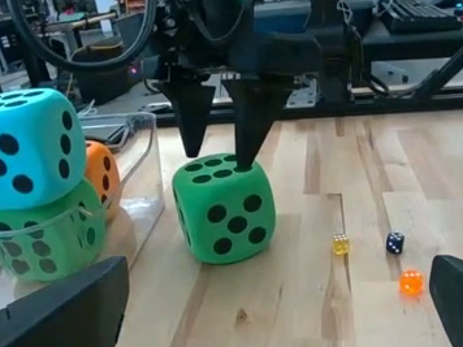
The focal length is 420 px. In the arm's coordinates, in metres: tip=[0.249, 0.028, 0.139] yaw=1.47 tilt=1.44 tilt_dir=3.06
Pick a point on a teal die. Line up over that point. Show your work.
Teal die: at (7, 142)
Where the gripper would land: below the picture
Error right in the picture ≈ -0.188 m
Error up in the picture ≈ 0.202 m
Picture right, in the arm's axes = (cos(yaw), sin(yaw)) = (cos(1.47), sin(1.47)) = (0.101, 0.995)
Picture up, in the arm's axes = (-sin(yaw), cos(yaw)) = (-0.995, 0.101)
Move = error right * picture right + error up * picture up = -0.188 * (0.101, 0.995) + 0.202 * (-0.995, 0.101) = (-0.220, -0.167) m
Goal = tip + move = (0.249, 0.028) + (-0.220, -0.167) = (0.029, -0.139) m
Length of the move = sqrt((-0.220)^2 + (-0.167)^2) = 0.276 m
Lined up already (within 0.02 m)? 0.276 >= 0.02, so no
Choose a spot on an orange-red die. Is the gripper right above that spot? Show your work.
Orange-red die: at (102, 167)
Where the gripper would land: below the picture
Error right in the picture ≈ -0.181 m
Error up in the picture ≈ 0.337 m
Picture right, in the arm's axes = (cos(yaw), sin(yaw)) = (cos(1.47), sin(1.47)) = (0.101, 0.995)
Picture up, in the arm's axes = (-sin(yaw), cos(yaw)) = (-0.995, 0.101)
Move = error right * picture right + error up * picture up = -0.181 * (0.101, 0.995) + 0.337 * (-0.995, 0.101) = (-0.354, -0.146) m
Goal = tip + move = (0.249, 0.028) + (-0.354, -0.146) = (-0.105, -0.118) m
Length of the move = sqrt((-0.354)^2 + (-0.146)^2) = 0.383 m
Lined up (within 0.02 m)? 0.383 >= 0.02, so no
